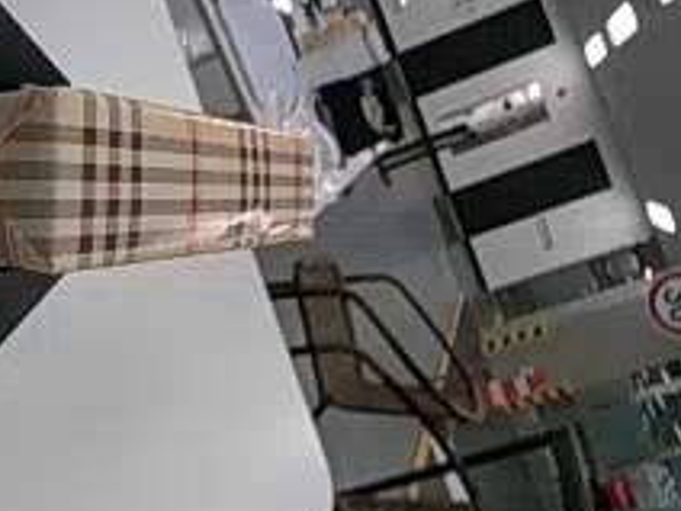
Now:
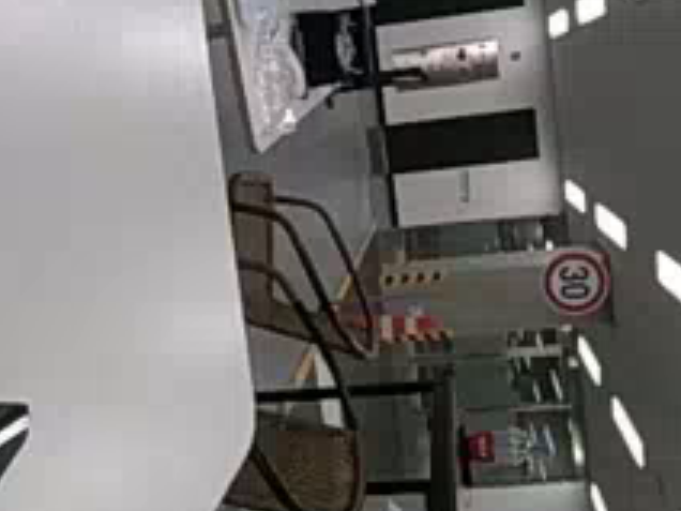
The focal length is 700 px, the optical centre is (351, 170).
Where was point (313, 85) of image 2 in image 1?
[350, 153]
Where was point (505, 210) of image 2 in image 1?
[593, 248]
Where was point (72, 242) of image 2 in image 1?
[73, 310]
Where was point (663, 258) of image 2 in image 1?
out of view
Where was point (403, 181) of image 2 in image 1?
[480, 243]
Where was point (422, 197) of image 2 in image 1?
[504, 254]
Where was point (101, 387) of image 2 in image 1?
[132, 460]
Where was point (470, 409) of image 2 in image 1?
[611, 465]
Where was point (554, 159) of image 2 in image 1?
[628, 184]
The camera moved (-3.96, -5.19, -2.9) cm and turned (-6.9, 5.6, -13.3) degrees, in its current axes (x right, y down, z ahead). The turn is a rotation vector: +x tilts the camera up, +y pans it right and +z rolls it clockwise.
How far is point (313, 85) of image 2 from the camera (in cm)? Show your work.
Same point in image 1: (350, 153)
Lens distortion: small
Corrected for the turn = (350, 153) rotated by (6.9, -5.6, 13.3) degrees = (295, 61)
Disparity in y = 61 - 85 = -24 px
Pixels from centre = 61 - 170 = -109 px
Depth = (focal length · move down - pixels from centre · move ahead) / disparity = (700 · (-5.19) - (-109) · (-2.9)) / (-24) = (-3633 - 316.1) / (-24) = -3949.1 / (-24) = 164.5 cm
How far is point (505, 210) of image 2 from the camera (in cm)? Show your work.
Same point in image 1: (593, 248)
Lens distortion: small
Corrected for the turn = (593, 248) rotated by (6.9, -5.6, 13.3) degrees = (503, 207)
Disparity in y = 207 - 210 = -3 px, too small to triangulate
Estimated depth ≈ 1092.3 cm
